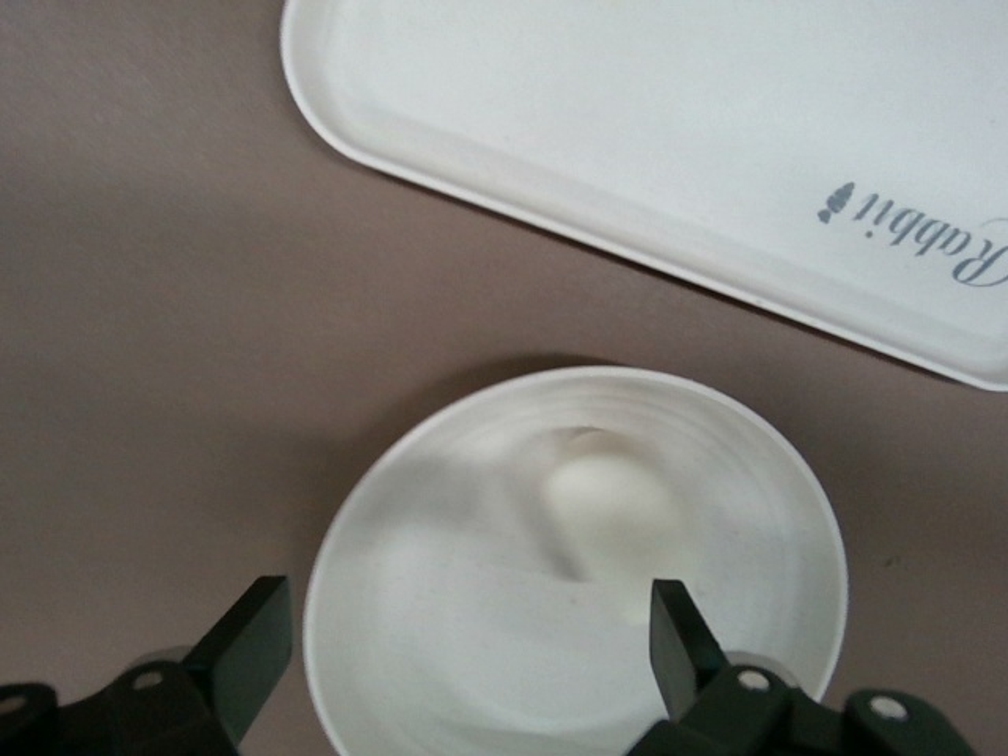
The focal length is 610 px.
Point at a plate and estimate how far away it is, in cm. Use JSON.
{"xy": [457, 637], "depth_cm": 23.4}
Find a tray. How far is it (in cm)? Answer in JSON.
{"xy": [799, 158], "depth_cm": 20.6}
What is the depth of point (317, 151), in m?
0.198
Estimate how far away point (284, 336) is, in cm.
21.0
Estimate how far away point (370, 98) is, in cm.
18.9
